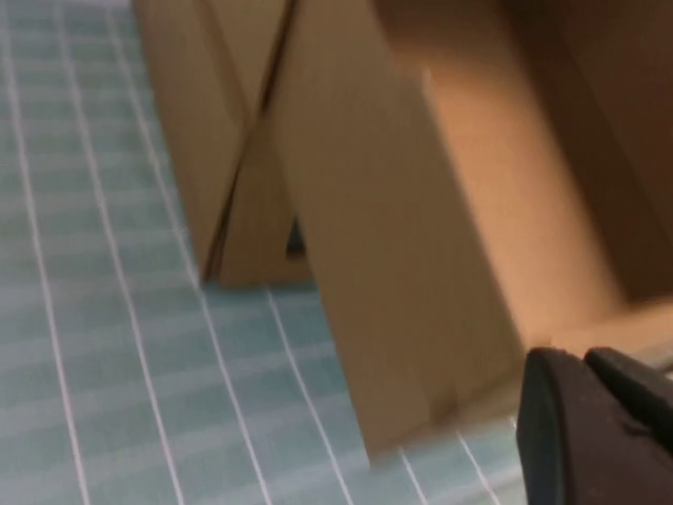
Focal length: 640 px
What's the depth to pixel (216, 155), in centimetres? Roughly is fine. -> 42 cm
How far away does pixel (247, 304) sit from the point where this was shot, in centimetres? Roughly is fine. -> 46 cm
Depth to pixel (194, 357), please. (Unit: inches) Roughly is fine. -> 17 in
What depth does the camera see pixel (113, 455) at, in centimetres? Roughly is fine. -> 37 cm
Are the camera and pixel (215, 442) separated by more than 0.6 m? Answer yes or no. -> no
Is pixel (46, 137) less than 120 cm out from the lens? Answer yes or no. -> yes
